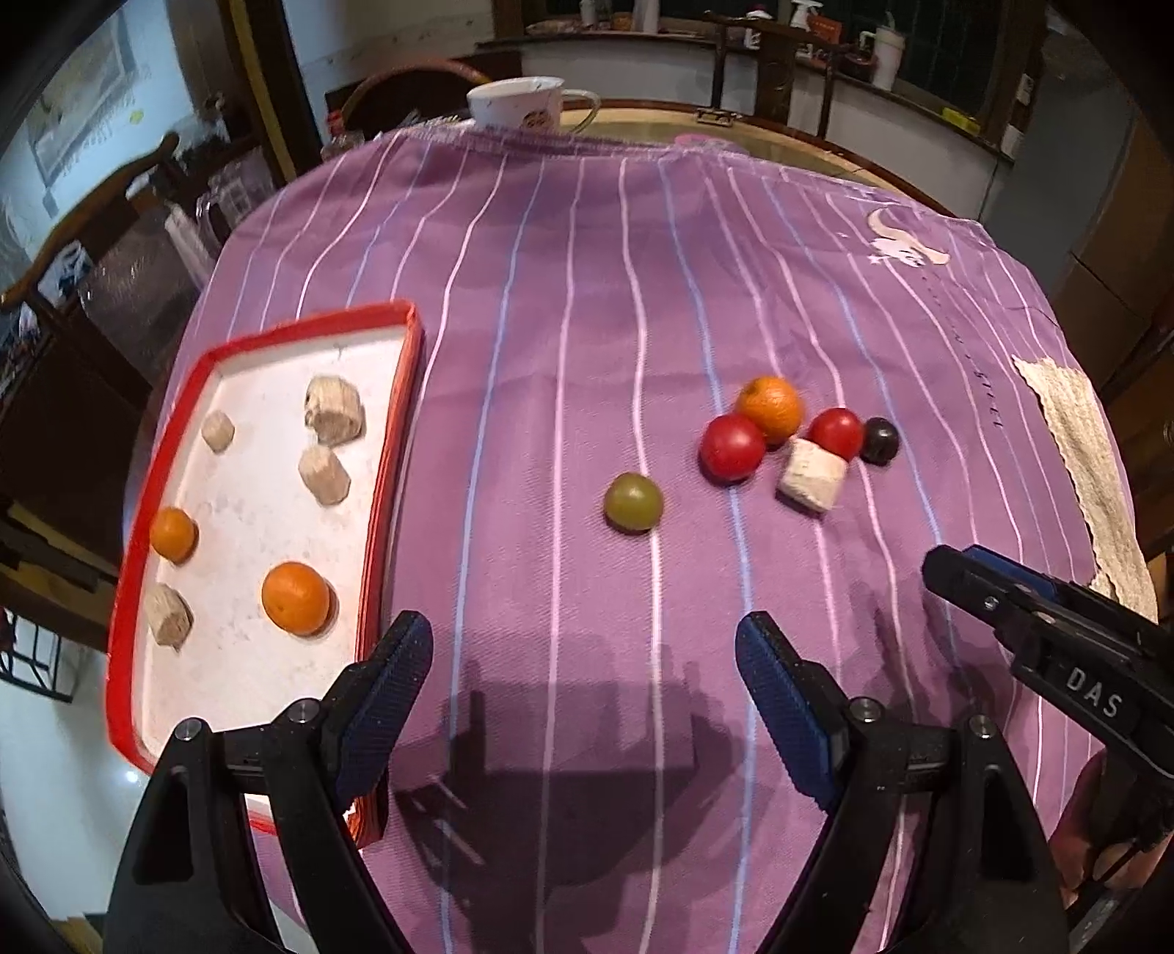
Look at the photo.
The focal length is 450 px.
- width of the green fruit?
[A] 28 mm [B] 55 mm
- [A]
- Find the distance between the purple cloth and the camera.
[A] 276 mm [B] 492 mm
- [A]
